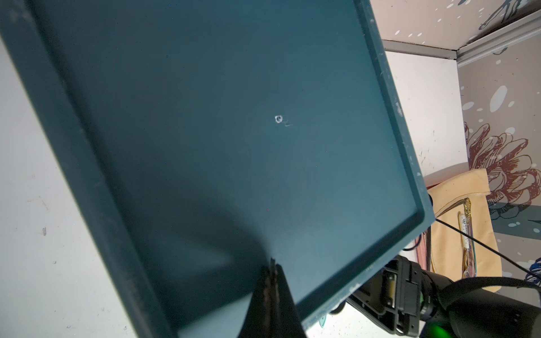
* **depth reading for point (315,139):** 4.4 inches
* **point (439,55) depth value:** 21.6 inches
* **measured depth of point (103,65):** 3.0 inches
